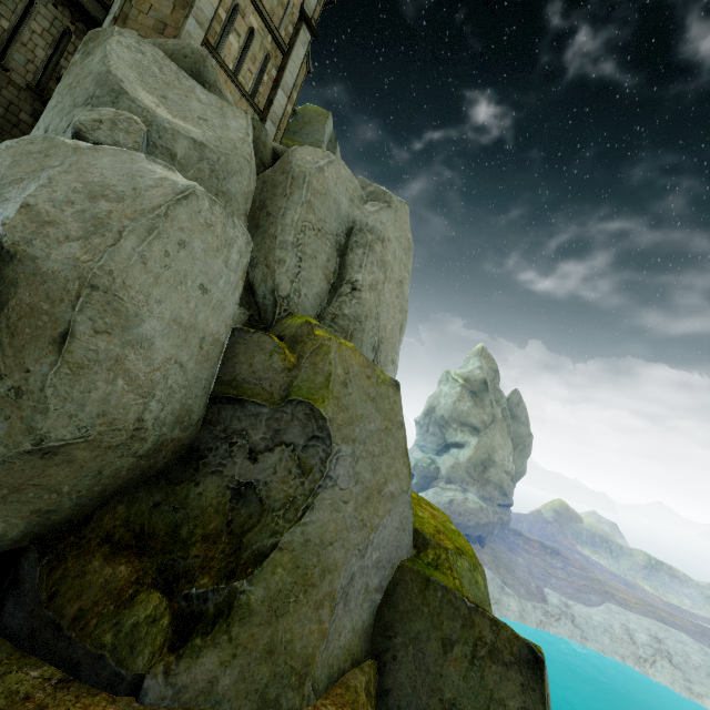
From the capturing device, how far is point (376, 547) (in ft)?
25.5

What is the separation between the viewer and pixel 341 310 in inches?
498

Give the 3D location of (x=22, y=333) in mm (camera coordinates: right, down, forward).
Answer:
(-4544, -296, 4855)

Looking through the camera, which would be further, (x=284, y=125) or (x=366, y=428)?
(x=284, y=125)

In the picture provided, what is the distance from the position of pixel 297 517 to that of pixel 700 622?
63564mm

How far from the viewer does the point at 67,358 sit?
16.0 feet

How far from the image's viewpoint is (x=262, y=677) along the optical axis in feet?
17.8

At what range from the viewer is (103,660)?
491 centimetres

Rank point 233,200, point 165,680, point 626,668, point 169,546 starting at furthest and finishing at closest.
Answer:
point 626,668 > point 233,200 > point 169,546 > point 165,680

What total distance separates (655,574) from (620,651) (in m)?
31.5

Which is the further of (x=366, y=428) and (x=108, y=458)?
(x=366, y=428)

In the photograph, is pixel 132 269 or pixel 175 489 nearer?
pixel 132 269

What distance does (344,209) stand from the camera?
523 inches

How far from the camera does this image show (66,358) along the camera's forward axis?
4871mm

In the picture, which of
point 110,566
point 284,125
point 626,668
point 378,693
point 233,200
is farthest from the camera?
point 626,668

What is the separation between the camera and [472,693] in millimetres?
6918

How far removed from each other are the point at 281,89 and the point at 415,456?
162 feet

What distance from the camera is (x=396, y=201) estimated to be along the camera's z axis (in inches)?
629

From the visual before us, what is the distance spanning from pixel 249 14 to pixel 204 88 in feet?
24.0

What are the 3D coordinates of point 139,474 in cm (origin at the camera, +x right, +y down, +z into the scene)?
(-398, 220, 655)

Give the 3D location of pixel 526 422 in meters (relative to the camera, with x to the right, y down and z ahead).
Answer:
(31.20, 12.22, 64.62)

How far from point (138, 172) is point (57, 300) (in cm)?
257

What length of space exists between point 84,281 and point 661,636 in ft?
176
